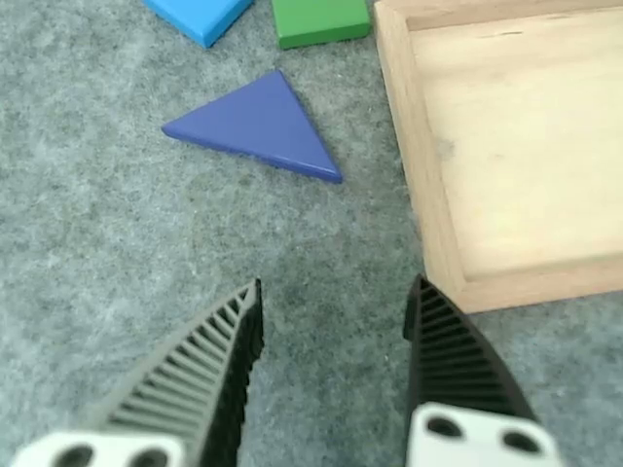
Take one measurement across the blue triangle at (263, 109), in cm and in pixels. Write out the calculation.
True size ≈ 2.7 cm
Edges: (251, 156), (275, 70)
Size in the image = √((275 - 251)² + (156 - 70)²) = 89 px
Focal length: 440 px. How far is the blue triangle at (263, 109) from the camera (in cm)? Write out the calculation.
Distance from the camera = focal length · true size / size in the image = 440 · 2.7 / 89 = 13.3 cm
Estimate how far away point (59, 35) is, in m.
0.138
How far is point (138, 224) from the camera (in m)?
0.125
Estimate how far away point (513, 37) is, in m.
0.139
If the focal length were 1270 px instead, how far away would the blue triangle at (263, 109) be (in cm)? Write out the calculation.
Distance from the camera = focal length · true size / size in the image = 1270 · 2.7 / 89 = 38.5 cm
